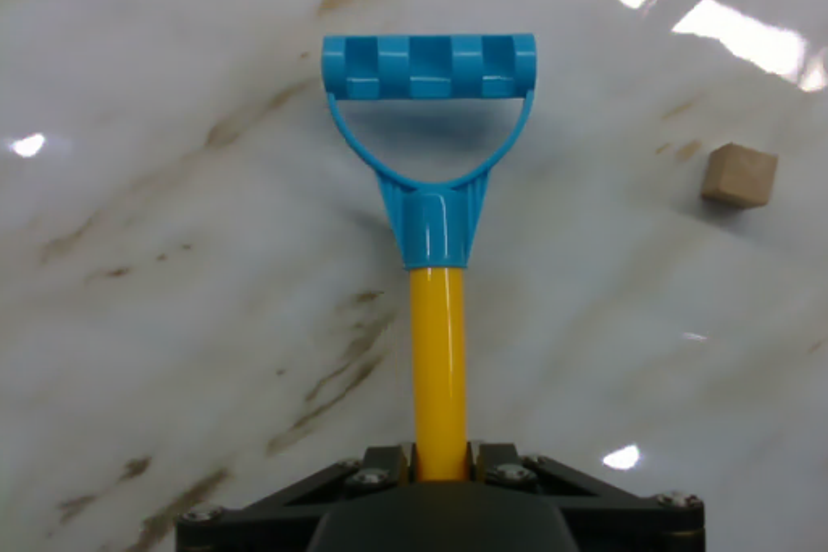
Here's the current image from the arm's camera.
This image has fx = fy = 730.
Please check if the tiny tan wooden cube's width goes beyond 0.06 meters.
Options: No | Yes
No
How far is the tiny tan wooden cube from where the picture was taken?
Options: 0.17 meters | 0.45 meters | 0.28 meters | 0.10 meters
0.28 meters
